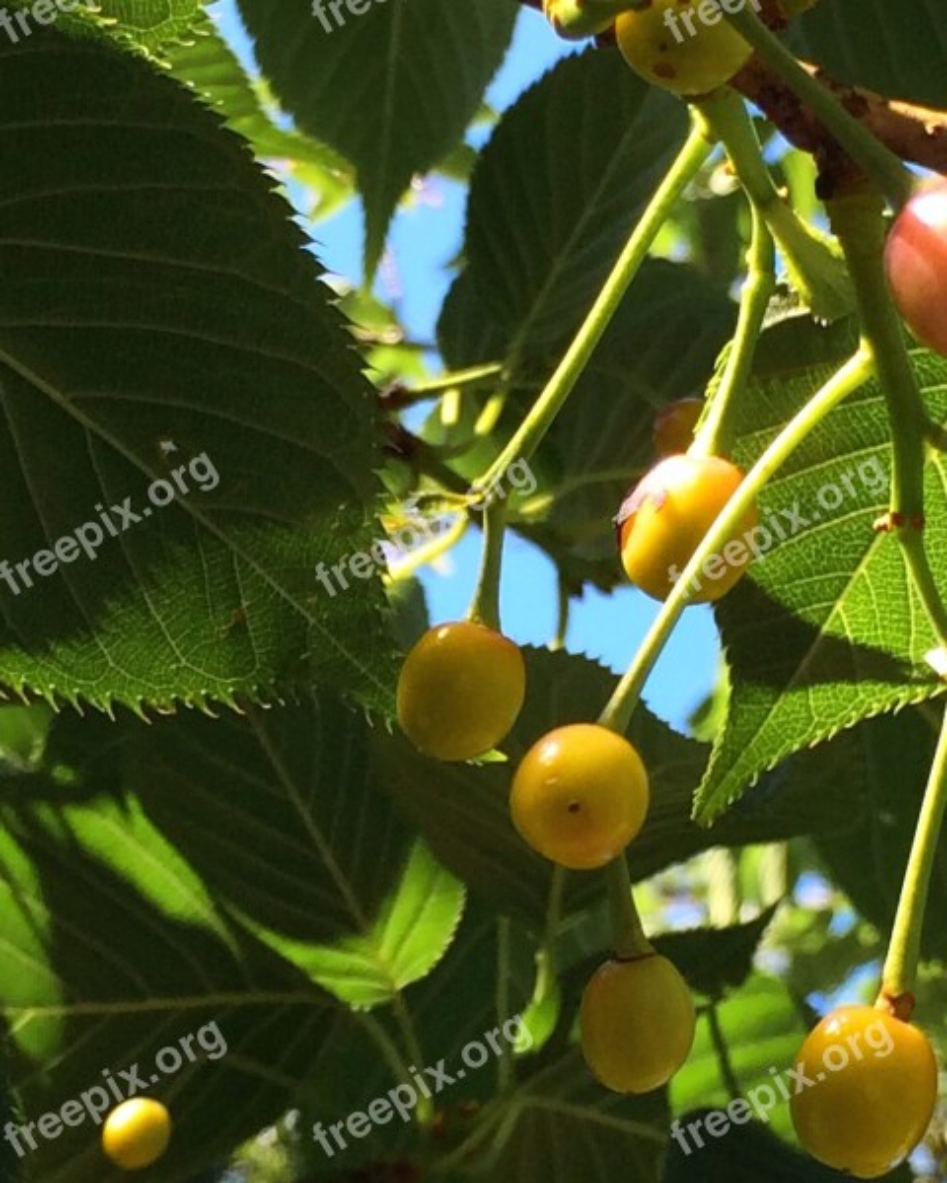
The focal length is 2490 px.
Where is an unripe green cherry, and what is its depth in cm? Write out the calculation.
Position in the image: (863, 1091)
Edges: (853, 1176), (874, 1008)
Size in pixels = √((874 - 853)² + (1176 - 1008)²) = 169 px
Actual size ≈ 1.2 cm
Distance = focal length · actual size / size in pixels = 2490 · 1.2 / 169 = 17.7 cm
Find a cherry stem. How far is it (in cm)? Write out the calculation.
Position in the image: (725, 531)
Edges: (598, 720), (855, 353)
Size in pixels = √((855 - 598)² + (720 - 353)²) = 448 px
Actual size ≈ 3.2 cm
Distance = focal length · actual size / size in pixels = 2490 · 3.2 / 448 = 17.8 cm
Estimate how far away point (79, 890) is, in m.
0.263
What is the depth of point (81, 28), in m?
0.182
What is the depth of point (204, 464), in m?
0.189
